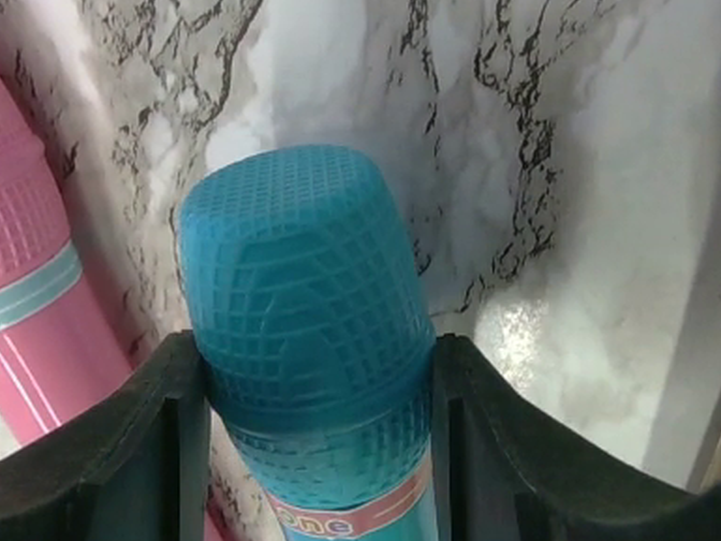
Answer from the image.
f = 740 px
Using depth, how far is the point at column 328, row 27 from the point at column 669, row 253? roughly 0.08 meters
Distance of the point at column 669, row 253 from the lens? roughly 0.14 meters
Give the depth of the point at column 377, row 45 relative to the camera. roughly 0.14 meters
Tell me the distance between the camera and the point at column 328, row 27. roughly 0.14 meters
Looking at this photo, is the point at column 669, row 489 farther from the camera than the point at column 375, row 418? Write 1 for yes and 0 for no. 0
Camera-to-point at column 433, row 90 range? roughly 0.14 meters
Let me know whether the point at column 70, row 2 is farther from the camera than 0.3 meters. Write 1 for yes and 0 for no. 0
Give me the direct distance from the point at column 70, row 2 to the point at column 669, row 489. roughly 0.15 meters
